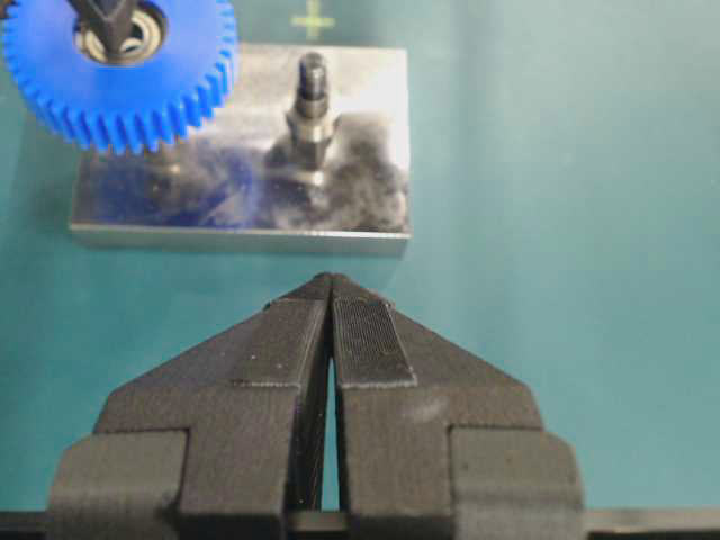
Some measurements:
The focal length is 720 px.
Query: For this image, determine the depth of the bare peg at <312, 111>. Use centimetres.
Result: approximately 26.5 cm
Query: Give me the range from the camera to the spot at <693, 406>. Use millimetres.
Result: approximately 278 mm
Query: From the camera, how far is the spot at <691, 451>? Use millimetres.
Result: approximately 272 mm
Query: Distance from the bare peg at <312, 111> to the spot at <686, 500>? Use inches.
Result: approximately 7.9 in
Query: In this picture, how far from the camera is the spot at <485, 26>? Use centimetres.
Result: approximately 34.0 cm
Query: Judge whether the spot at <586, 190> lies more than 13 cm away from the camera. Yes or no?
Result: yes
